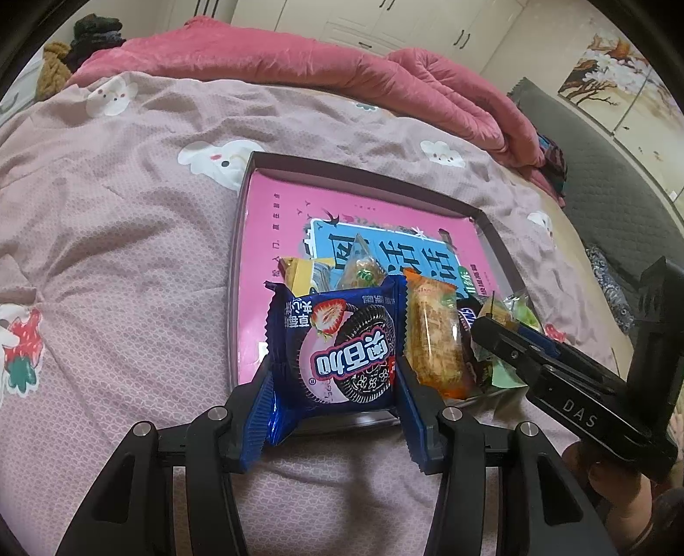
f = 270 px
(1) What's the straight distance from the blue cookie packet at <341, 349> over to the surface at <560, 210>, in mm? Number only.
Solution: 1525
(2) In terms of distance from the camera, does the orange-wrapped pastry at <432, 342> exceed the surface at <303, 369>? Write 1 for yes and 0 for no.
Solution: 1
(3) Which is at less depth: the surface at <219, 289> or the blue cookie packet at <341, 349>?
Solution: blue cookie packet at <341, 349>
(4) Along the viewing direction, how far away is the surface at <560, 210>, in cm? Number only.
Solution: 102.7
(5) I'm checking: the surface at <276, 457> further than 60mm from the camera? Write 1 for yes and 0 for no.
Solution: 1
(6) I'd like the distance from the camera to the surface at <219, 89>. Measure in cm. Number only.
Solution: 29.1
